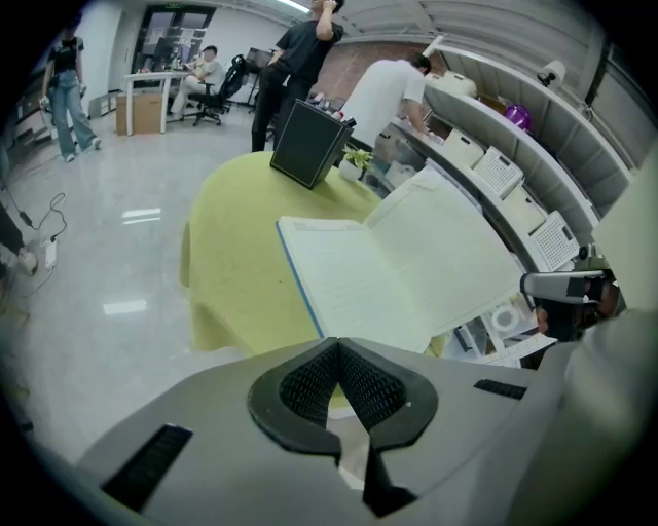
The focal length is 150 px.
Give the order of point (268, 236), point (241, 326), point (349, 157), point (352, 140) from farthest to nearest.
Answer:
point (352, 140), point (349, 157), point (268, 236), point (241, 326)

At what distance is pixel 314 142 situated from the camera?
0.200 metres

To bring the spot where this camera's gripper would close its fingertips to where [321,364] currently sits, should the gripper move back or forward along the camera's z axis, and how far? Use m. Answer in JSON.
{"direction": "back", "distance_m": 0.028}

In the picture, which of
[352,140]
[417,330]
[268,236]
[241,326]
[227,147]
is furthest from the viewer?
[227,147]

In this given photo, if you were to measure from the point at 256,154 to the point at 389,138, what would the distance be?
1.158 meters

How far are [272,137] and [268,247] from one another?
9.669 ft

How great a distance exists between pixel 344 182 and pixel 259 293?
1.164 ft

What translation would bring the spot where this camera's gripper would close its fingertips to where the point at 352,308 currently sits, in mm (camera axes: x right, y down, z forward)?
(9, -7, 40)

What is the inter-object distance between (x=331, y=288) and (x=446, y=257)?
0.171 meters

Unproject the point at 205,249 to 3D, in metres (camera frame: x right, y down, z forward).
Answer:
(-0.113, -0.011, 0.112)

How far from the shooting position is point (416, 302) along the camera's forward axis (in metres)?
0.204

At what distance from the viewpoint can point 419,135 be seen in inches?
32.76

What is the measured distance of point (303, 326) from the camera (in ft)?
0.405

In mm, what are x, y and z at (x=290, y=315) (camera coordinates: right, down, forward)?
(-37, 45, 123)

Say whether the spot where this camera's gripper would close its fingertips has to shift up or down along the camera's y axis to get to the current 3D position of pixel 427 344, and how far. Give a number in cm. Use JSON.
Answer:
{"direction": "down", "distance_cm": 5.7}

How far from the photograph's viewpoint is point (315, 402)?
70 millimetres

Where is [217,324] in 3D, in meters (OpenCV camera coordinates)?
(-0.093, 0.050, 0.102)

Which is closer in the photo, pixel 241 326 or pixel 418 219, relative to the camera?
pixel 241 326

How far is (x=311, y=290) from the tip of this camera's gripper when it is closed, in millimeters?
51

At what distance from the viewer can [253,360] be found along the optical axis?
69mm

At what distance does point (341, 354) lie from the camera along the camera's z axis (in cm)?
9.7

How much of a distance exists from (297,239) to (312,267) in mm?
36

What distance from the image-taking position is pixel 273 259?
0.476 ft

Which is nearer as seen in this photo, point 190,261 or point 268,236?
point 190,261

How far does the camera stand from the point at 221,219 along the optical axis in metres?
0.136

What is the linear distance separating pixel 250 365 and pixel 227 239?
11.4cm

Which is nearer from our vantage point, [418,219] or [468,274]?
[468,274]
